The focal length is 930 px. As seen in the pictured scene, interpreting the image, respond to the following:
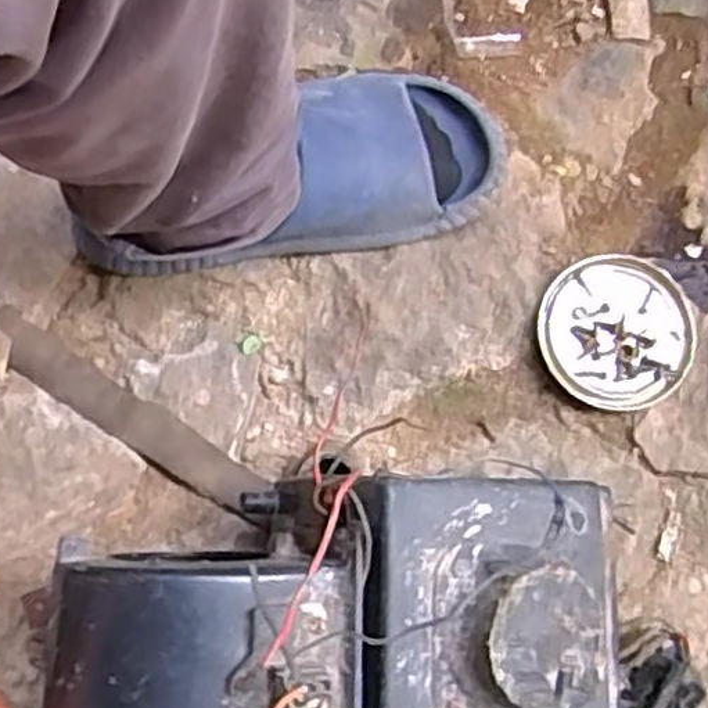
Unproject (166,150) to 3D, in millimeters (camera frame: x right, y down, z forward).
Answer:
(-69, -75, 340)

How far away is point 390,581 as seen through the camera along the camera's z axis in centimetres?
43.5

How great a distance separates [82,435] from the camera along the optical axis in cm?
61.4

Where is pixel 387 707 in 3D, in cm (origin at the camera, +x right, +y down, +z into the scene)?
(1.5, 15.8, 42.5)

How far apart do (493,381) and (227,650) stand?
28.2 centimetres

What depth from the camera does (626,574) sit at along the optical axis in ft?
1.957

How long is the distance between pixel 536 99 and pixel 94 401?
37.9 centimetres

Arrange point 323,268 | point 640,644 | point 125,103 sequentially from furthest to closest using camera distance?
point 323,268 → point 640,644 → point 125,103

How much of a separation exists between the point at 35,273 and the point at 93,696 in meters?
0.312

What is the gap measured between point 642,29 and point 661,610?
1.359 feet

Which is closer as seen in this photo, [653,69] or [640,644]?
[640,644]

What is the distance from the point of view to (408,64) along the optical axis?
67.3cm

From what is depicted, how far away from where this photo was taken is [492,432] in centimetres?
62.6

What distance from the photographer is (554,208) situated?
2.130 ft

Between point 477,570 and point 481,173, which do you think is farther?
point 481,173

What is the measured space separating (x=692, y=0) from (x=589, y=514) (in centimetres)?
42.1

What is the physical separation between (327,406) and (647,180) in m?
0.279

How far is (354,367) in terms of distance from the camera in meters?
0.613

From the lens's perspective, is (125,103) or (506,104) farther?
(506,104)

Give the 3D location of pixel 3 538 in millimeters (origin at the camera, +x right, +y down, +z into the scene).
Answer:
(-223, 117, 605)

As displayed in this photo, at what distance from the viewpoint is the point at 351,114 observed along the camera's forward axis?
1.926 ft

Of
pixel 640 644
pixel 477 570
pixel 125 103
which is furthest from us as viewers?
pixel 640 644

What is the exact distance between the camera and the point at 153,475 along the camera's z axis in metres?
0.618
